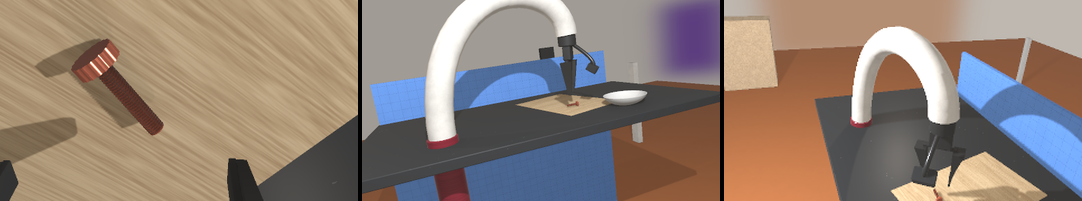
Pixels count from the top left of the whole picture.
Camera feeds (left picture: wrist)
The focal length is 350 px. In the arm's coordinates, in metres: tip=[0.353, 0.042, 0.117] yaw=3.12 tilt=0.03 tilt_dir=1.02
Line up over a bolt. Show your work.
Bolt: at (99, 64)
Going straight down, the gripper lands at: (142, 78)
Offset right in the picture ≈ -0.012 m
Offset up in the picture ≈ 0.018 m
Picture right, in the arm's axes = (cos(yaw), sin(yaw)) = (cos(3.12), sin(3.12)) = (-1.000, 0.022)
Picture up, in the arm's axes = (-sin(yaw), cos(yaw)) = (-0.022, -1.000)
Move = offset right · picture right + offset up · picture up = -0.012 · (-1.000, 0.022) + 0.018 · (-0.022, -1.000) = (0.012, -0.018) m
Target = tip + move = (0.353, 0.042) + (0.012, -0.018) = (0.365, 0.024) m
Distance to move = √(0.012² + (-0.018)²) = 0.022 m
Lined up before the move (within 0.02 m)? 0.022 ≥ 0.02, so no
